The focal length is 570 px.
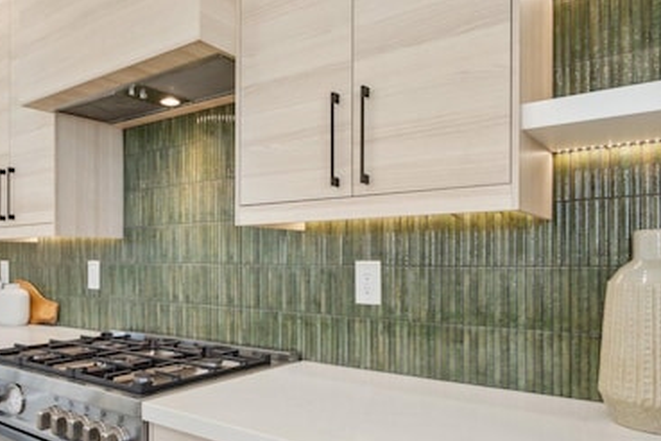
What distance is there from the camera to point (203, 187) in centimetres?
211

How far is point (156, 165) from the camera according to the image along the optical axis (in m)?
2.25

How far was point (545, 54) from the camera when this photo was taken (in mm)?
1426

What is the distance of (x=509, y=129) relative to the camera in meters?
1.23

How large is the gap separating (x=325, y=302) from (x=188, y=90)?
852 mm

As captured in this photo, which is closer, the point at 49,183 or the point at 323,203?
the point at 323,203

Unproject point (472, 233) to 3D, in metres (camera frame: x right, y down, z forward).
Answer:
(0.37, 0.04, 1.56)

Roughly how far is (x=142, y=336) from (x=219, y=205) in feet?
2.03

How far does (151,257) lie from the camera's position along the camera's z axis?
2.26m

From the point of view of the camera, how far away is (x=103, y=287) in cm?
242

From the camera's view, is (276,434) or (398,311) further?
(398,311)

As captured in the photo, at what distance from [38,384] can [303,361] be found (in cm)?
81

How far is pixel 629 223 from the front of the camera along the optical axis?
1.38 m

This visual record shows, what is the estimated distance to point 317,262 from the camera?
1817 mm

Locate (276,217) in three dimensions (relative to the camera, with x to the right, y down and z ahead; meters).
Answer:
(-0.15, -0.01, 1.52)

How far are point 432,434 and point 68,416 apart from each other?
3.10 feet

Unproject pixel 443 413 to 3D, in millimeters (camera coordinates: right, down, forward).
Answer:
(244, 427, 1266)

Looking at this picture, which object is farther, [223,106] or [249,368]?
[223,106]

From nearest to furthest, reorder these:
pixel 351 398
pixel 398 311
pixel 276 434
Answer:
pixel 276 434 < pixel 351 398 < pixel 398 311

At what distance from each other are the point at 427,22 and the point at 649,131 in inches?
20.6

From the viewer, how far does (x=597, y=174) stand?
1.43 metres

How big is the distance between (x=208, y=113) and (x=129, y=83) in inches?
14.3

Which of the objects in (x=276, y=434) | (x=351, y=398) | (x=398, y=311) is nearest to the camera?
(x=276, y=434)
